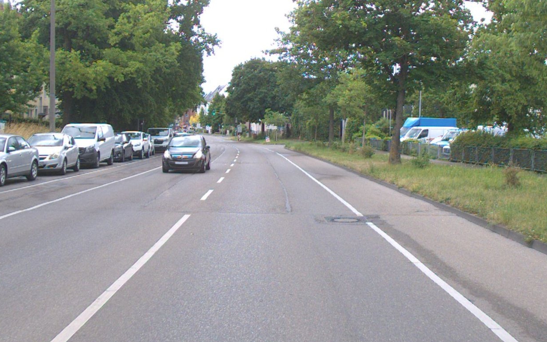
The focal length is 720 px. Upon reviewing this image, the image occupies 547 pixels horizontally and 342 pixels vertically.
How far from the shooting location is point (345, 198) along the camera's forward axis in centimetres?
1774

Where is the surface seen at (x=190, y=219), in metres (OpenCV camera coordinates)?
(-1.52, 0.84, 13.19)

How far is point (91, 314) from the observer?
6.23 meters

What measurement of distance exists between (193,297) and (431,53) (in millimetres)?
22908

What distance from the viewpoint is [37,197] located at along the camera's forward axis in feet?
56.7

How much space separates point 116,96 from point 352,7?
30.2m

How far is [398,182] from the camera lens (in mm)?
21141

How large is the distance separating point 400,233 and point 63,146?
19.4 m

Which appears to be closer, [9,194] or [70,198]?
[70,198]

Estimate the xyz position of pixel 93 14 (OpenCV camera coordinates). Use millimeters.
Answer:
(-11719, -9683, 46450)

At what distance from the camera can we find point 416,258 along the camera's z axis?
923cm

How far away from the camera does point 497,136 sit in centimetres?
3767

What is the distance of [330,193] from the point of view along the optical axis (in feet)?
63.5

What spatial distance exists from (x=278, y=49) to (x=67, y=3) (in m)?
18.8

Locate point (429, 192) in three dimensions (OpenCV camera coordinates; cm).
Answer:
(379, 49, 1734)

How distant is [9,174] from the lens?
21.1m

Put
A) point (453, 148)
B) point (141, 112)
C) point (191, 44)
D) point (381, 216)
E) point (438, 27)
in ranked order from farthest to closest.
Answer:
point (191, 44)
point (141, 112)
point (453, 148)
point (438, 27)
point (381, 216)

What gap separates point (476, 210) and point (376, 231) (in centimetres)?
294

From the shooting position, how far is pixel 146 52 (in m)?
59.8

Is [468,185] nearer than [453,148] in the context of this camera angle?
Yes

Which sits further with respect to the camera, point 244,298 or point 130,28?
point 130,28

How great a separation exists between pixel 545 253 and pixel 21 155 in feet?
55.0

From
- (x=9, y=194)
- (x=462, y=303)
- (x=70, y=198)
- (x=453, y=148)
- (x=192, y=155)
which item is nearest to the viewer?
(x=462, y=303)
